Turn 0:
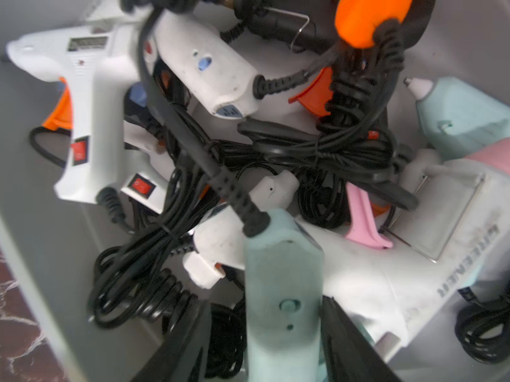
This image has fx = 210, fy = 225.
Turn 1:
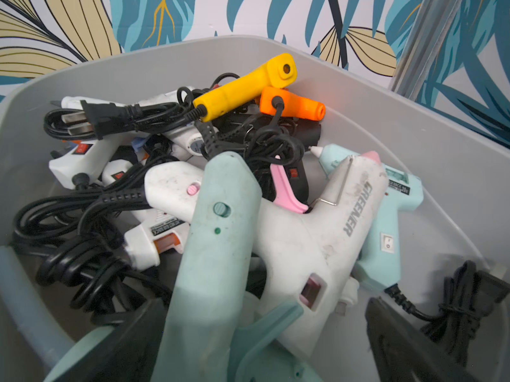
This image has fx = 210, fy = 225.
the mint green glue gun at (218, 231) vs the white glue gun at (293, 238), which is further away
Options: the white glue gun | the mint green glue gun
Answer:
the white glue gun
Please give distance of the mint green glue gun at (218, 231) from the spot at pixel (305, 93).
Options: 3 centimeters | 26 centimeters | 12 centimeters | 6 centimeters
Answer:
26 centimeters
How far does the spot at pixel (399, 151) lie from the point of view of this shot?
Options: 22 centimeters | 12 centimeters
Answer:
22 centimeters
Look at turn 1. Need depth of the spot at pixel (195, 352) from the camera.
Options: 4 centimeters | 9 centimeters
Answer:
9 centimeters
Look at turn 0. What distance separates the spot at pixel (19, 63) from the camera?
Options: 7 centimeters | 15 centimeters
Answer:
15 centimeters
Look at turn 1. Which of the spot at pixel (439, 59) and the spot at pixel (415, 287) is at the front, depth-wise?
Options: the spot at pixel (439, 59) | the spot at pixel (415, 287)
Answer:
the spot at pixel (415, 287)
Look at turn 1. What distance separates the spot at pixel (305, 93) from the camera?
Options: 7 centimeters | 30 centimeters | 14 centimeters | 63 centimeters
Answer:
30 centimeters
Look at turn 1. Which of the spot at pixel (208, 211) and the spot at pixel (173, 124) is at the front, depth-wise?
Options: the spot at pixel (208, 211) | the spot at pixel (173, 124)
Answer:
the spot at pixel (208, 211)
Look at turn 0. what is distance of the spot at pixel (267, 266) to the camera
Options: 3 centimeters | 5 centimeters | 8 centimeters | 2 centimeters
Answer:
8 centimeters
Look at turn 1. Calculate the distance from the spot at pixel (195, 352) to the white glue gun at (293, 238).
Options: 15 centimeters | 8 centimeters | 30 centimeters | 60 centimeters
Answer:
8 centimeters
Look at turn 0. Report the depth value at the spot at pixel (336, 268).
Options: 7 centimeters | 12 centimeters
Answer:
12 centimeters
